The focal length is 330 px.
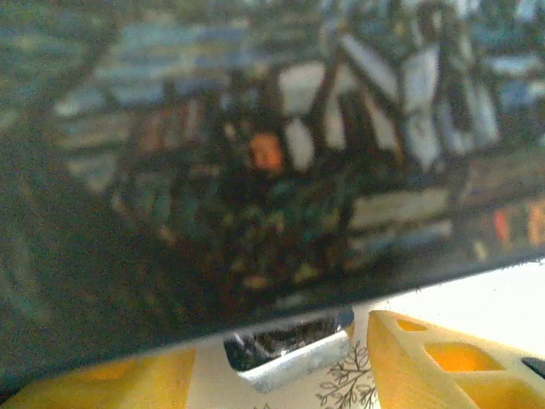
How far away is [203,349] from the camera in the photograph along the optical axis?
0.096 metres

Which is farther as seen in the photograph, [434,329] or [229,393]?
[229,393]

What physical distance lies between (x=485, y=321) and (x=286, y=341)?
7.0cm

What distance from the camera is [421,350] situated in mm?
67

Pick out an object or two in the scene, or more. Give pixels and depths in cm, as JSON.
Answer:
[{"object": "small silver padlock", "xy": [289, 351], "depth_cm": 7.7}]

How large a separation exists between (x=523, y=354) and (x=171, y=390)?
73 millimetres

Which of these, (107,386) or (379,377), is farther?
(379,377)

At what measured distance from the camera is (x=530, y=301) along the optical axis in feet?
0.350

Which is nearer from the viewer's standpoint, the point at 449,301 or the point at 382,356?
the point at 382,356

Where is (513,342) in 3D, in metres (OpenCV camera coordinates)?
(0.076, 0.044, 0.105)

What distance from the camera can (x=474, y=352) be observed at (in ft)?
0.222

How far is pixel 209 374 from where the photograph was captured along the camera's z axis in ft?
0.315

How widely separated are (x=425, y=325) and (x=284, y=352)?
0.034 metres

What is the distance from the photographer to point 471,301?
105 mm

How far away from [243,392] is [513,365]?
0.069 meters

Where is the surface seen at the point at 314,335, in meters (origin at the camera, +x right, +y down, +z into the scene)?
(0.009, 0.031, 0.078)

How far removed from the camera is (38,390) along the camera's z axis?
0.057 meters

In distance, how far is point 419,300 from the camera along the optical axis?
0.338 ft
